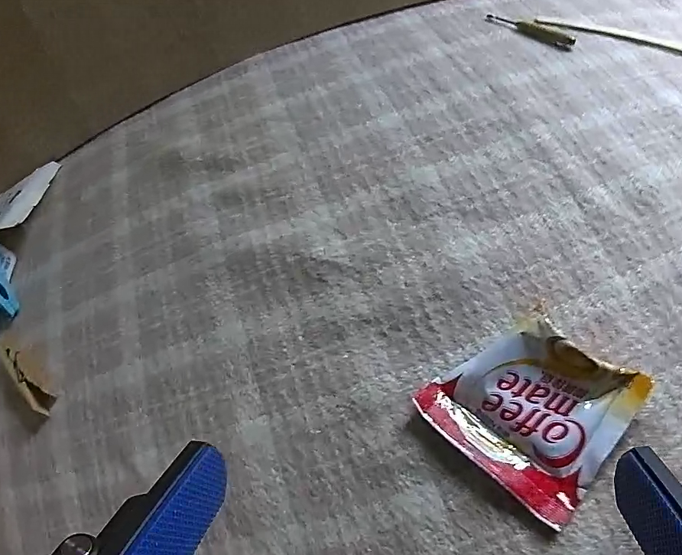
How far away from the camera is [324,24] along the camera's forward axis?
0.282m

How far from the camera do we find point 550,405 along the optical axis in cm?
14.6

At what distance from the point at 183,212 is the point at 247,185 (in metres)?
0.037

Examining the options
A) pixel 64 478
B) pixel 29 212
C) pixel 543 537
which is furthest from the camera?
pixel 29 212

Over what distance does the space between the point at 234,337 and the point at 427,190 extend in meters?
0.105

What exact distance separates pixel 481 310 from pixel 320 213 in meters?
0.085

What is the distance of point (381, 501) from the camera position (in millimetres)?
150

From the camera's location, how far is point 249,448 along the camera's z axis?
17.0cm

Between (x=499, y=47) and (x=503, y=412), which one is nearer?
(x=503, y=412)

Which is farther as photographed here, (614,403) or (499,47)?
(499,47)

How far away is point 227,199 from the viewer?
0.758ft

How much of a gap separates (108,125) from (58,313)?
159 mm

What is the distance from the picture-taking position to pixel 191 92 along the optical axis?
0.288 m

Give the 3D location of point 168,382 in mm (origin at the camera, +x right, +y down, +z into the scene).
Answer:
(-76, 44, 191)

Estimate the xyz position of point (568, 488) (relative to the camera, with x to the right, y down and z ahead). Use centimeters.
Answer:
(7.4, 7.1, 13.3)

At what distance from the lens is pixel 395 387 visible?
16.7 centimetres

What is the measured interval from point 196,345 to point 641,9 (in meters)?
0.351

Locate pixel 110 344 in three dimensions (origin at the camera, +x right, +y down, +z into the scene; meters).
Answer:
(-0.113, 0.031, 0.209)

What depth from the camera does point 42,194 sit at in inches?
10.98

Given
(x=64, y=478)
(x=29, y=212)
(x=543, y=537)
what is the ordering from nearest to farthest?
(x=543, y=537) → (x=64, y=478) → (x=29, y=212)

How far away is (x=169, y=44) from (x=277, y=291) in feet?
0.683

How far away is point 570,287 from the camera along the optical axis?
0.552 feet

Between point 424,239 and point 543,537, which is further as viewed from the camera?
point 424,239
